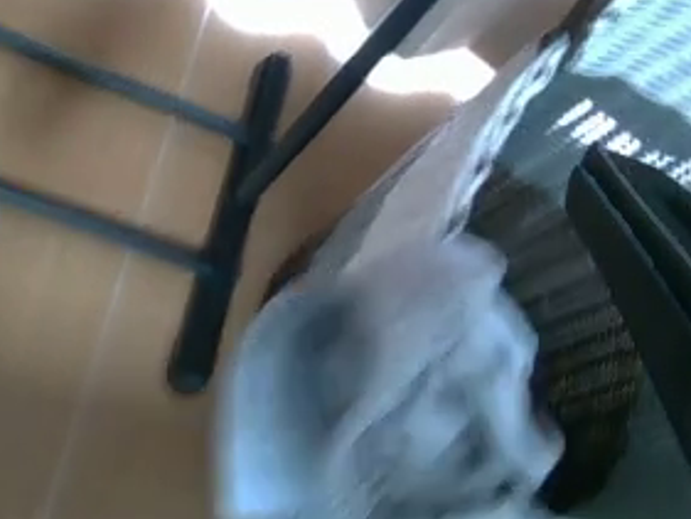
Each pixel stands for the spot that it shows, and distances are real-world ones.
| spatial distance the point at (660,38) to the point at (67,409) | 0.576 m. |
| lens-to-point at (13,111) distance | 0.704 m. |
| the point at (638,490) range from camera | 0.684 m. |
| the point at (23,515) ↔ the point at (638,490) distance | 0.500 m. |
